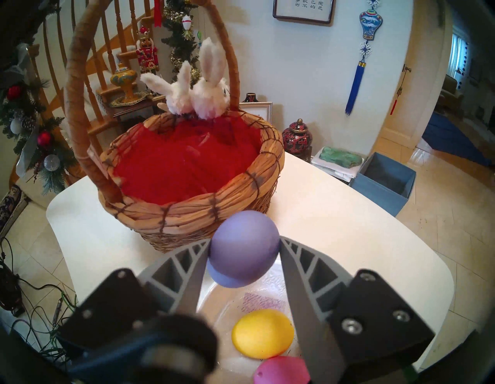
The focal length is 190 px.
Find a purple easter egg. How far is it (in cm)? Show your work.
Position in the image: (244, 243)
Endpoints: (229, 277), (261, 213)
Size in pixels = sqrt((261 - 229)**2 + (277 - 213)**2) = 72 px
Actual size ~ 4.3 cm
Distance = focal length * actual size / size in pixels = 190 * 4.3 / 72 = 11.3 cm
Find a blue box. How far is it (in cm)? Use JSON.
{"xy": [385, 192], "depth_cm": 101.4}
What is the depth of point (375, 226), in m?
0.28
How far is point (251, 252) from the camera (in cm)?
10.3
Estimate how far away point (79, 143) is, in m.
0.11
